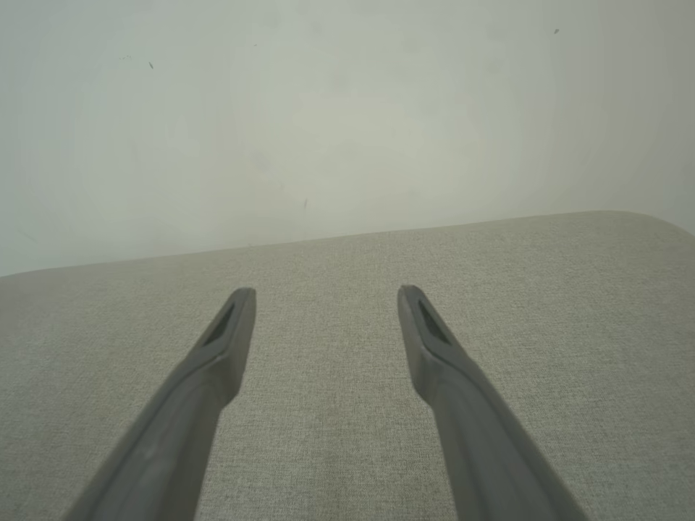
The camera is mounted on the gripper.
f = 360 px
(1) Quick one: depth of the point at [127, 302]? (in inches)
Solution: 15.0 in
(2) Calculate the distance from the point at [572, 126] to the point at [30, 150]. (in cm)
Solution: 88.9 cm
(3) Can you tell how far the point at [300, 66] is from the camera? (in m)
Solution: 0.523 m
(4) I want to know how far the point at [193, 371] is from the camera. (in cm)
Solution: 7.6 cm
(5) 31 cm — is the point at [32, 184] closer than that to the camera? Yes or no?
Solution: No
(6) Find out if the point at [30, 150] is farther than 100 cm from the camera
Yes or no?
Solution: No
